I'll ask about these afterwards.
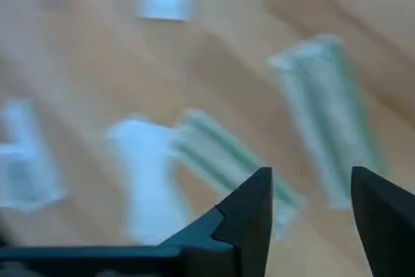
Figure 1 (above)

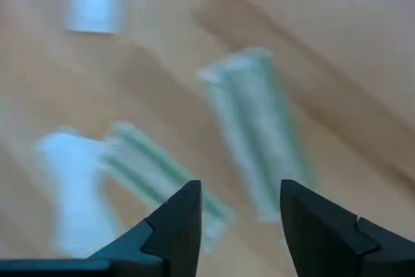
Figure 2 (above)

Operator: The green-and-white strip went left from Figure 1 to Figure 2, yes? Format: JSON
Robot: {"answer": "yes"}
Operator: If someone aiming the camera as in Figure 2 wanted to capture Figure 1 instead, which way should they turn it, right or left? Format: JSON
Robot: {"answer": "left"}
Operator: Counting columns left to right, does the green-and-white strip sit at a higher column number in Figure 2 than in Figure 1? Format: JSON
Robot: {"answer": "no"}
